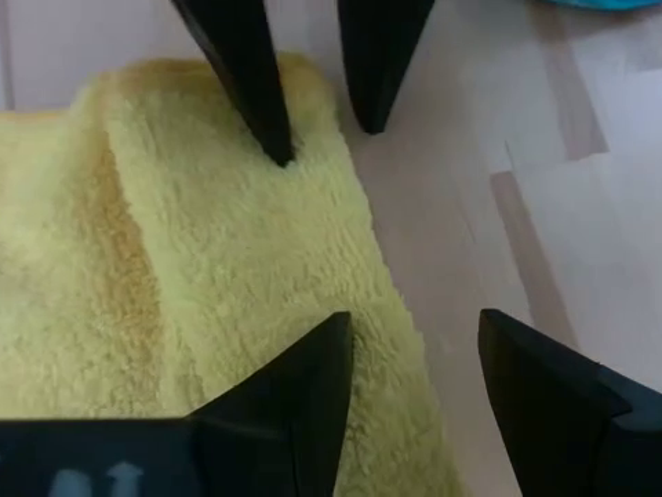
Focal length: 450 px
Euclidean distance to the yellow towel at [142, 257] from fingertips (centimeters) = 7.3
